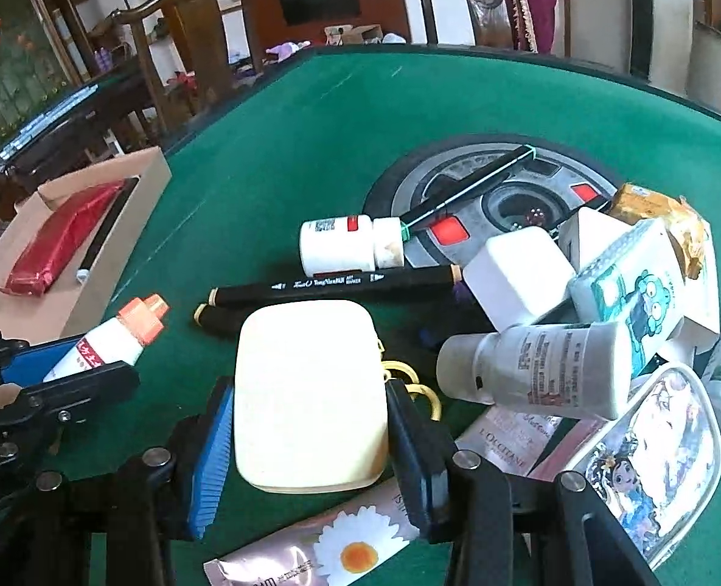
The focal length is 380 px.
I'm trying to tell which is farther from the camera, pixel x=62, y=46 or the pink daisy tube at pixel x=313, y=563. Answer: pixel x=62, y=46
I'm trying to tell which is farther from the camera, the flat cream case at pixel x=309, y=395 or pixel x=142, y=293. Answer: pixel x=142, y=293
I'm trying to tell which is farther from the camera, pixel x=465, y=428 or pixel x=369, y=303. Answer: pixel x=369, y=303
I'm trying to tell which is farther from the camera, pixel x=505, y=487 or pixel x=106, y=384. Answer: pixel x=106, y=384
